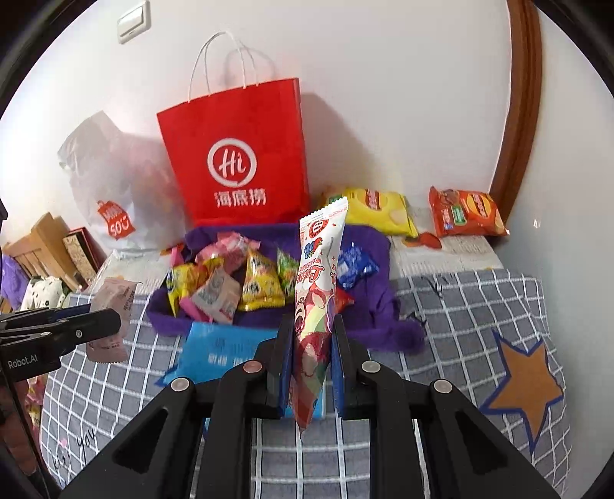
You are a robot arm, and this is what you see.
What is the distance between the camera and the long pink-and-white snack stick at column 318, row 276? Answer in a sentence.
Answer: Along the camera's viewing axis, the long pink-and-white snack stick at column 318, row 276 is 10.8cm out.
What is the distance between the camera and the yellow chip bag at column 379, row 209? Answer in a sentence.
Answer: Along the camera's viewing axis, the yellow chip bag at column 379, row 209 is 41.7cm out.
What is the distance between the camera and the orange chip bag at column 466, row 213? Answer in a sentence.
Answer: Along the camera's viewing axis, the orange chip bag at column 466, row 213 is 40.5cm out.
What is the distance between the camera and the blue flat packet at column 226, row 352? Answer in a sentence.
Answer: Along the camera's viewing axis, the blue flat packet at column 226, row 352 is 21.3cm out.
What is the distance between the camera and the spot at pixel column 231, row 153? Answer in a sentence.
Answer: Along the camera's viewing axis, the spot at pixel column 231, row 153 is 32.2cm out.
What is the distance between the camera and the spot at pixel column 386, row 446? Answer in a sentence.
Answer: Along the camera's viewing axis, the spot at pixel column 386, row 446 is 4.3cm out.
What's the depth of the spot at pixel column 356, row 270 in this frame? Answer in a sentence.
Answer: The spot at pixel column 356, row 270 sits 32.1cm from the camera.
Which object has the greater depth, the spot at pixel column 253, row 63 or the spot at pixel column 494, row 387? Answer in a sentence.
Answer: Given the spot at pixel column 253, row 63 and the spot at pixel column 494, row 387, the farther one from the lens is the spot at pixel column 253, row 63.
